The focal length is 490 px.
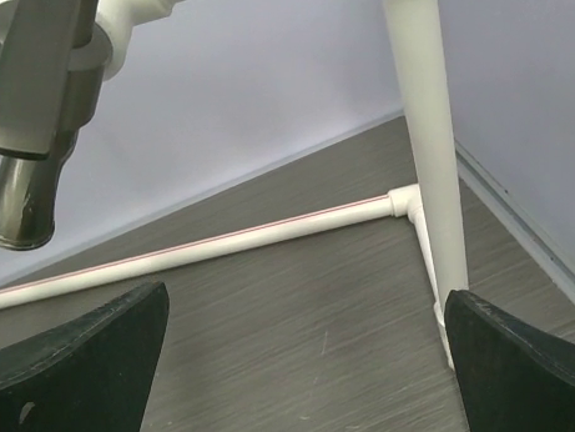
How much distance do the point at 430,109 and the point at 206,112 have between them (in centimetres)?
48.0

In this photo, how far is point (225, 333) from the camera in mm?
547

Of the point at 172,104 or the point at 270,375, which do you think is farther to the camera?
the point at 172,104

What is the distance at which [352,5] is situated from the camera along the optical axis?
25.56 inches

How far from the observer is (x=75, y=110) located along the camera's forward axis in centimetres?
15.0

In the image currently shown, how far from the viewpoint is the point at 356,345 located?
0.486m

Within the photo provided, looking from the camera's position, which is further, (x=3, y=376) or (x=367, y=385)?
(x=367, y=385)

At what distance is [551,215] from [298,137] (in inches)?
14.78

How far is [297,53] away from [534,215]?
37.1 cm

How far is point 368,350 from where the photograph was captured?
1.571ft

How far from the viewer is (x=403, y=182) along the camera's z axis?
0.629 meters

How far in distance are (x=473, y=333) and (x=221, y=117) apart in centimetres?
61.9

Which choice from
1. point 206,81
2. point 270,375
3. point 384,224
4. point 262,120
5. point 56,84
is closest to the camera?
point 56,84

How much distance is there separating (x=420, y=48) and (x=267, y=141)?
520mm

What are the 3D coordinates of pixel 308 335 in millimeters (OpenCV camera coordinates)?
(23, 126, 512)

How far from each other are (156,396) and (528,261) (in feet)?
1.369

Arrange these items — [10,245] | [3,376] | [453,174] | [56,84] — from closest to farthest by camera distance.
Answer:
[3,376], [56,84], [10,245], [453,174]

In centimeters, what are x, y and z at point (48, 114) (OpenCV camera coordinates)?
(-4.8, -2.0, 10.1)

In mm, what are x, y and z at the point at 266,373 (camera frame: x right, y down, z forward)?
(-22, 162, 495)

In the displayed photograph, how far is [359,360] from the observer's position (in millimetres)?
474

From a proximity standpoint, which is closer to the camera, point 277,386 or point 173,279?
point 277,386

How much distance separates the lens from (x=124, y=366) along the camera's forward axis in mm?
119

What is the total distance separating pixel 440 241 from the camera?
332 mm
